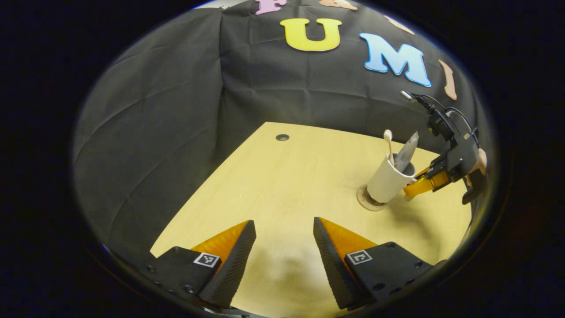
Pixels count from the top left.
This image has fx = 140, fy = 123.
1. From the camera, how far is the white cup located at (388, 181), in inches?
Approx. 9.3 in
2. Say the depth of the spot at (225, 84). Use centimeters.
Approx. 76.1 cm
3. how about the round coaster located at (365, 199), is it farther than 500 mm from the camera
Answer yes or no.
No
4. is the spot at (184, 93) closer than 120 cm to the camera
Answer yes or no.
Yes
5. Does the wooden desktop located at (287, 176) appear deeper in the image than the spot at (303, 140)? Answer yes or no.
No
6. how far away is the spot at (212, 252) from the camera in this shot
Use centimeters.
Approx. 7.5 cm
